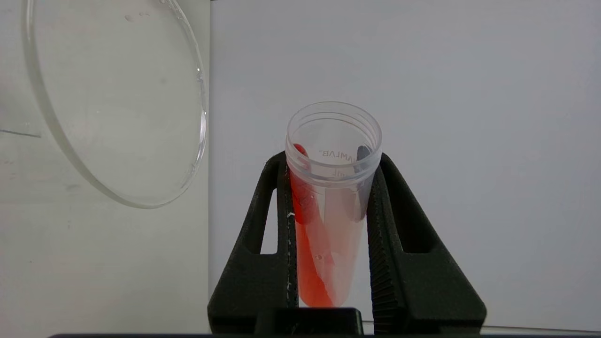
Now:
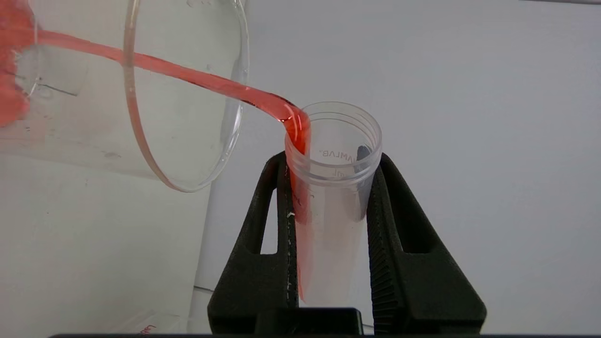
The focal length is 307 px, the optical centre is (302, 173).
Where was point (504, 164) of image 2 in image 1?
[497, 132]
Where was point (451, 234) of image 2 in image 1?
[458, 213]
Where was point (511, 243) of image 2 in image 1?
[521, 211]
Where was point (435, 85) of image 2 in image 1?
[411, 67]
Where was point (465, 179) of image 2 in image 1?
[460, 154]
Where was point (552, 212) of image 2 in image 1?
[556, 172]
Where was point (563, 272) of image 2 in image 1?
[580, 231]
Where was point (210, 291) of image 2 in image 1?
hidden
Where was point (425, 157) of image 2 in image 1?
[416, 141]
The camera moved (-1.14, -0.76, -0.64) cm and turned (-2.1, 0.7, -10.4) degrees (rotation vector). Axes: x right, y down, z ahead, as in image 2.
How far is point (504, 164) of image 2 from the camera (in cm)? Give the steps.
Match in image 1: (497, 132)
Lens distortion: small
Corrected for the turn = (497, 132) rotated by (2.1, -0.7, 10.4) degrees = (498, 156)
Shift in y = 156 - 164 = -8 px, too small to triangulate
Estimated depth: about 33.8 cm
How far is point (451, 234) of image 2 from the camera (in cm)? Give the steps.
Match in image 1: (458, 213)
Lens distortion: small
Corrected for the turn = (458, 213) rotated by (2.1, -0.7, 10.4) degrees = (444, 228)
Shift in x = 444 - 451 = -7 px, too small to triangulate
Estimated depth: about 34.1 cm
